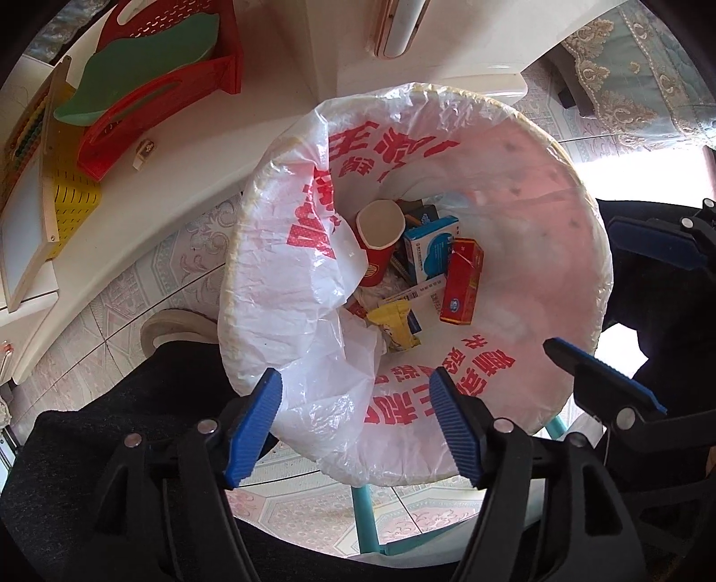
lens-to-yellow wrapper distance (millimetres):
261
